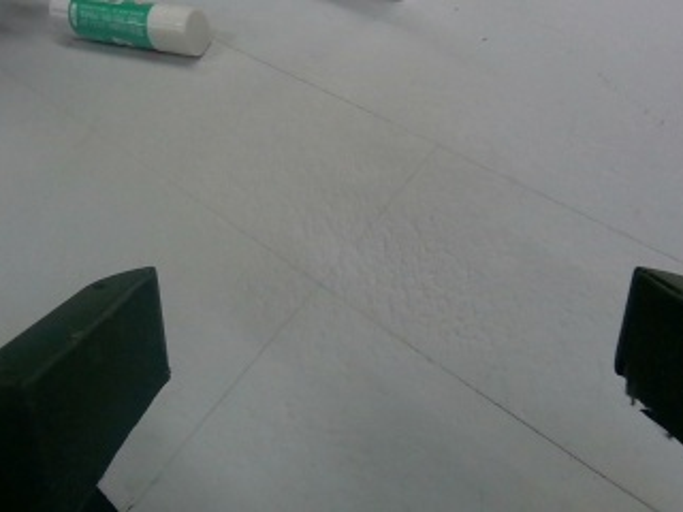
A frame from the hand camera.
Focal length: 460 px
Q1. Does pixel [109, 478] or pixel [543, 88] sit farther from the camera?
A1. pixel [543, 88]

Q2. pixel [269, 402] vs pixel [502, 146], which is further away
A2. pixel [502, 146]

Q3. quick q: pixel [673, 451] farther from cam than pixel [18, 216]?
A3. no

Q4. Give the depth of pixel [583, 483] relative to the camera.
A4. 15.0 centimetres

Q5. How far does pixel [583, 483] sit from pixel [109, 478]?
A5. 16.3 centimetres

